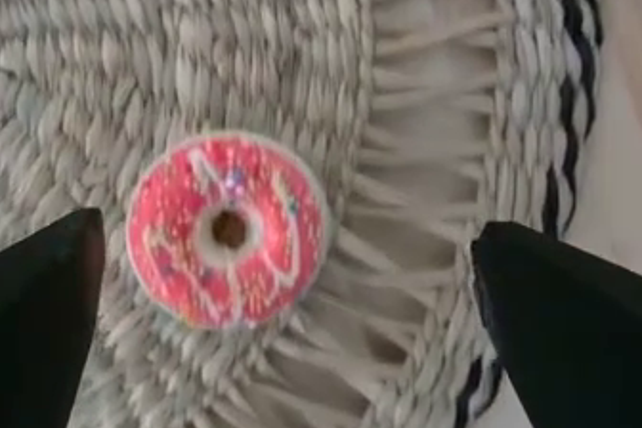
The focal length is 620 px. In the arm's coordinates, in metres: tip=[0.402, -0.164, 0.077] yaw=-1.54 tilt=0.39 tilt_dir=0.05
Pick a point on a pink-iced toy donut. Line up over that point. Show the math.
Pink-iced toy donut: at (226, 230)
Going straight down, the gripper lands at: (284, 219)
Offset right in the picture: about -0.013 m
Offset up in the picture: about -0.003 m
Picture right, in the arm's axes = (cos(yaw), sin(yaw)) = (cos(-1.54), sin(-1.54)) = (0.031, -1.000)
Picture up, in the arm's axes = (-sin(yaw), cos(yaw)) = (1.000, 0.031)
Move = offset right * picture right + offset up * picture up = -0.013 * (0.031, -1.000) + (-0.003) * (1.000, 0.031) = (-0.003, 0.013) m
Goal = tip + move = (0.402, -0.164) + (-0.003, 0.013) = (0.399, -0.151) m
Length of the move = sqrt((-0.003)^2 + 0.013^2) = 0.013 m
Lined up already (within 0.02 m)? 0.013 < 0.02, so yes
